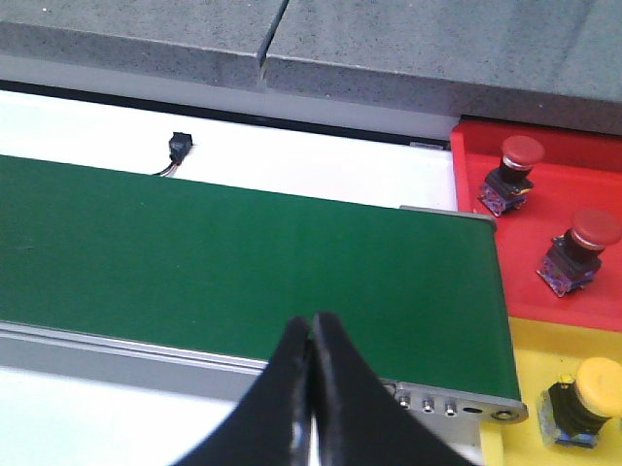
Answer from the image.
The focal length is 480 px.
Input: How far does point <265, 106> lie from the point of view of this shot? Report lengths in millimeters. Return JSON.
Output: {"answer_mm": 558}
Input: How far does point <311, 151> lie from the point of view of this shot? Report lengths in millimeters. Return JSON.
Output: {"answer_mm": 547}
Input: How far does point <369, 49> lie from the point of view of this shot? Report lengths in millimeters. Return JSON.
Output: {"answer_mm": 515}
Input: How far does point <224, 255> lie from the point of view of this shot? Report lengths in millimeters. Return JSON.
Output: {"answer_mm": 352}
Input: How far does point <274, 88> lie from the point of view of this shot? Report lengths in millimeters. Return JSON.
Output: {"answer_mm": 524}
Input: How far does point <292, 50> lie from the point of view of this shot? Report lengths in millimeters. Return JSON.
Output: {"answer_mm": 504}
